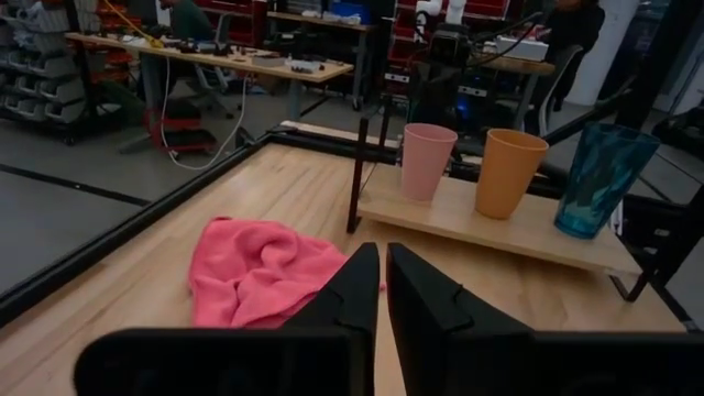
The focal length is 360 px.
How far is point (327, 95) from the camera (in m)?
4.263
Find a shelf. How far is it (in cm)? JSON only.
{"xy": [495, 226], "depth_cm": 53.7}
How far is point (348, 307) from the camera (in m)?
0.066
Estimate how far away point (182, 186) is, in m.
0.579
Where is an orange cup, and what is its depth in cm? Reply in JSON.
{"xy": [508, 172], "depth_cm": 50.8}
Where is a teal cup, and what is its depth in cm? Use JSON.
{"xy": [603, 178], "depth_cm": 49.4}
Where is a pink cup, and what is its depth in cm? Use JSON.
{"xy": [428, 160], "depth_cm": 53.6}
